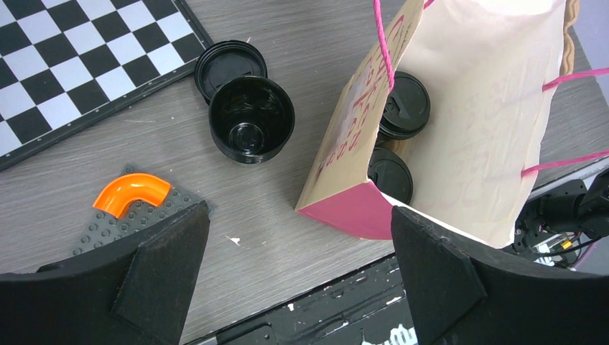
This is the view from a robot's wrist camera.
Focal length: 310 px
Robot, is the paper bag at pixel 478,47 under 20cm from your finger tips? (yes/no) no
